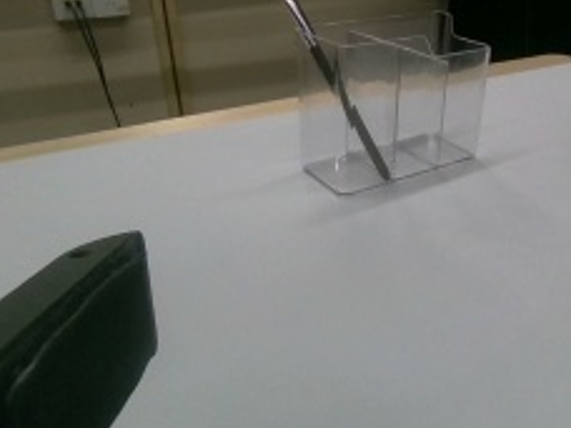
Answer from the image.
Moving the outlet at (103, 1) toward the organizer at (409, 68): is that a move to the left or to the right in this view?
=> Right.
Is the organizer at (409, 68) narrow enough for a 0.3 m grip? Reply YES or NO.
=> YES.
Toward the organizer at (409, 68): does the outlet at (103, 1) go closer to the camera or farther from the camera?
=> Closer.
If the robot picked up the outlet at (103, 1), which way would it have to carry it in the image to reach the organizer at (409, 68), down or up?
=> Down.
